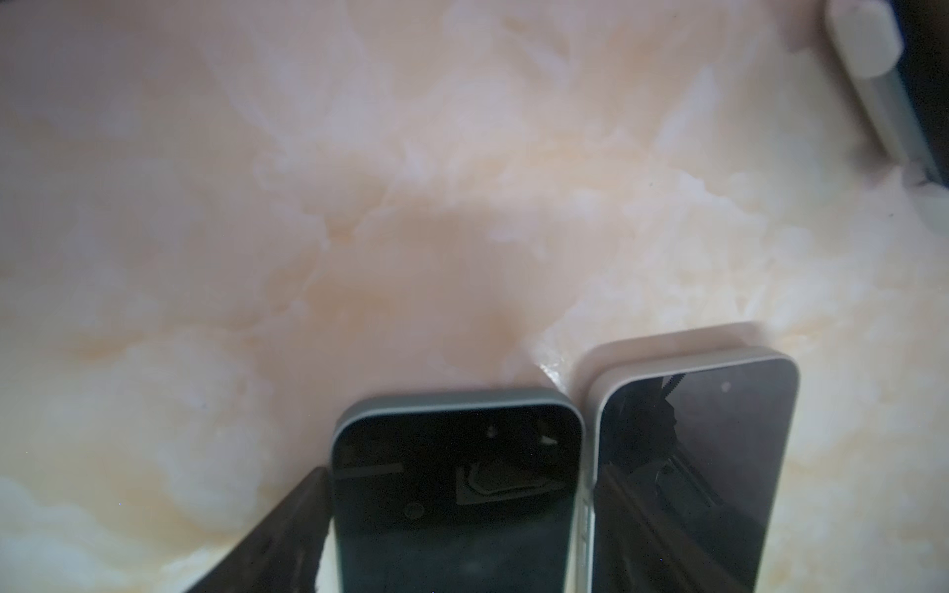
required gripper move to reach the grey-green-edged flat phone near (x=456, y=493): 0.1 centimetres left / 0.3 centimetres down / 0.0 centimetres forward
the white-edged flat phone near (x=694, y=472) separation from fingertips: 8.0 centimetres
